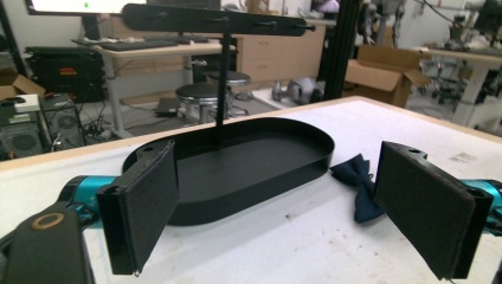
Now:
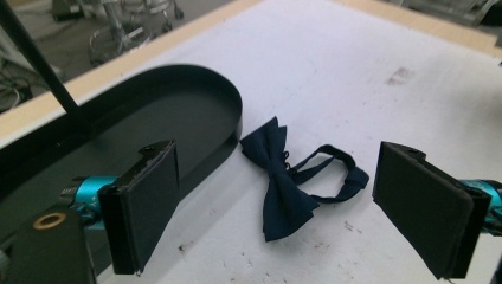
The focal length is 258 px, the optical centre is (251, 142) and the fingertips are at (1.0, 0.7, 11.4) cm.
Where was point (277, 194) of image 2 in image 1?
[366, 193]
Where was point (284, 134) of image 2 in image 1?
[368, 164]
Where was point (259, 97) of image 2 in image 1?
[343, 150]
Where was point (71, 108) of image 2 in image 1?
[219, 124]
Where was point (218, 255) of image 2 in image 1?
[317, 226]
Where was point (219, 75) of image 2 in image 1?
[316, 127]
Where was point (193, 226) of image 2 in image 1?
[296, 207]
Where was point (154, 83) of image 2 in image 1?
[265, 128]
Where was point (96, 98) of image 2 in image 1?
[234, 124]
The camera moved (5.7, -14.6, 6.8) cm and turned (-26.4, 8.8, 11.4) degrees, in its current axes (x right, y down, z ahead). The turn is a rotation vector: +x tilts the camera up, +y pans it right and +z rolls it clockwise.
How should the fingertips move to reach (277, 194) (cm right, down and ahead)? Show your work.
Same point in image 1: (366, 193)
Lens distortion: small
Corrected for the turn = (366, 193) rotated by (26.4, -8.8, -11.4) degrees = (320, 53)
Disparity in y = 53 − 194 = -141 px
Pixels from centre = 53 − 142 = -89 px
Depth = (focal length × move down − pixels from centre × move ahead) / disparity = (258 × (-14.6) − (-89) × 6.8) / (-141) = (-3766.8 − (-605.2)) / (-141) = -3161.6 / (-141) = 22.4 cm
Right of the camera = (x − centre x) × depth / focal length = (277 − 251) × 22.4 / 258 = 2.3 cm
Down from the camera = (y − centre y) × depth / focal length = (194 − 142) × 22.4 / 258 = 4.5 cm
From the fingertips = (right, down, depth) − fingertips = (2.3, 4.5, 22.4) − (1.0, 0.7, 11.4) = (1.3, 3.8, 11.0) cm
Between the fingers? no
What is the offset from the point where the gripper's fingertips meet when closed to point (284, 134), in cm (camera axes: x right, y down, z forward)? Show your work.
Same point in image 1: (368, 164)
Lens distortion: small
Corrected for the turn = (368, 164) rotated by (26.4, -8.8, -11.4) degrees = (321, 22)
Disparity in y = 22 − 134 = -112 px
Pixels from centre = 22 − 142 = -120 px
Depth = (focal length × move down − pixels from centre × move ahead) / disparity = (258 × (-14.6) − (-120) × 6.8) / (-112) = (-3766.8 − (-816)) / (-112) = -2950.8 / (-112) = 26.3 cm
Right of the camera = (x − centre x) × depth / focal length = (284 − 251) × 26.3 / 258 = 3.4 cm
Down from the camera = (y − centre y) × depth / focal length = (134 − 142) × 26.3 / 258 = -0.8 cm
From the fingertips = (right, down, depth) − fingertips = (3.4, -0.8, 26.3) − (1.0, 0.7, 11.4) = (2.4, -1.5, 14.9) cm
Between the fingers? no
